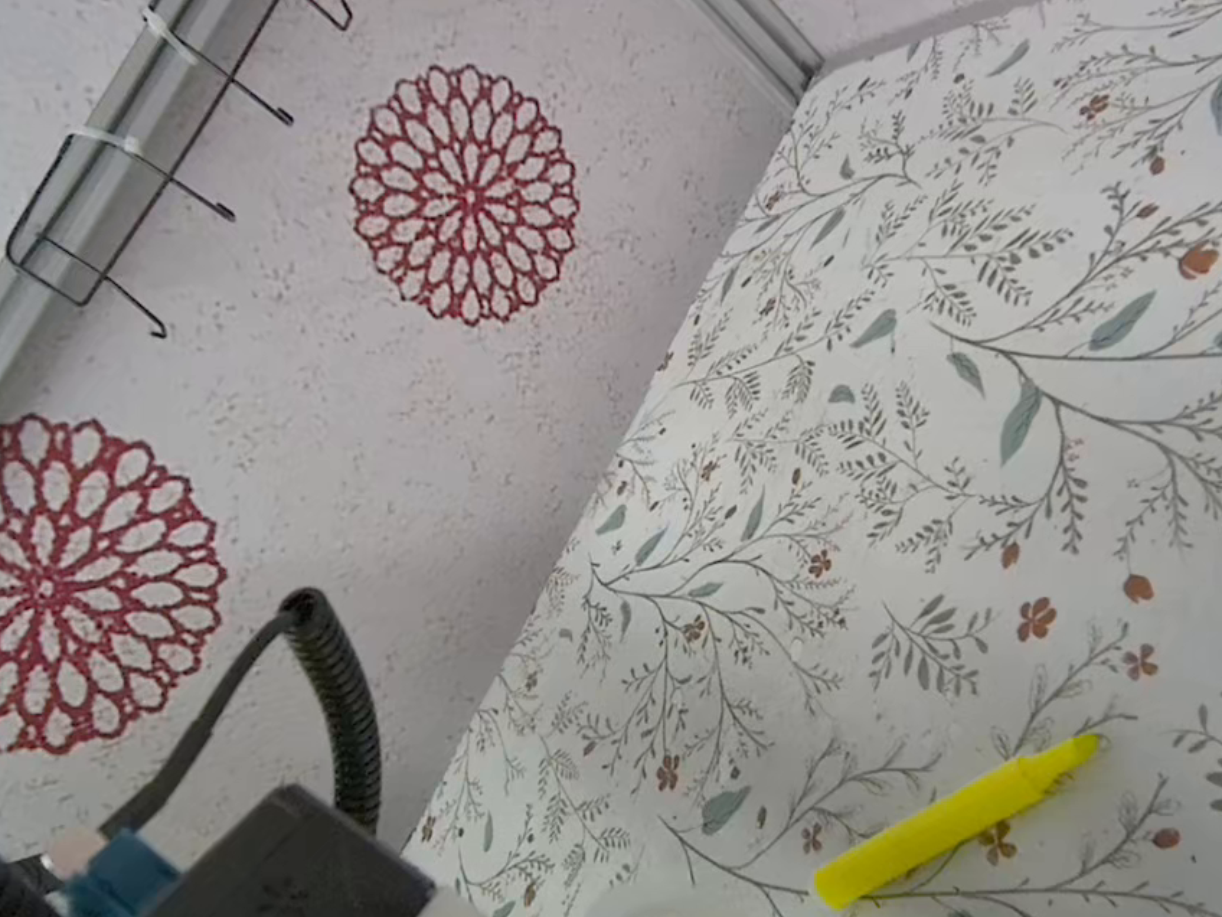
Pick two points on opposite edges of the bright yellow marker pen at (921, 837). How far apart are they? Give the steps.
True size ≈ 11.7 cm
Opposite edges: (818, 894), (1098, 742)
Size in the image = √((1098 − 818)² + (894 − 742)²) = 319 px
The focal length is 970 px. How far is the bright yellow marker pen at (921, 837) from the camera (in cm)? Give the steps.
Distance = focal length × true size / size in the image = 970 × 11.7 / 319 = 35.6 cm
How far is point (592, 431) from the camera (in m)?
0.789
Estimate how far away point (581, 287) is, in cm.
76.5
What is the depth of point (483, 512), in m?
0.758
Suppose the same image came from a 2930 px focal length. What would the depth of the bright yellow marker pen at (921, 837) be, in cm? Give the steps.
Distance = focal length × true size / size in the image = 2930 × 11.7 / 319 = 107.5 cm
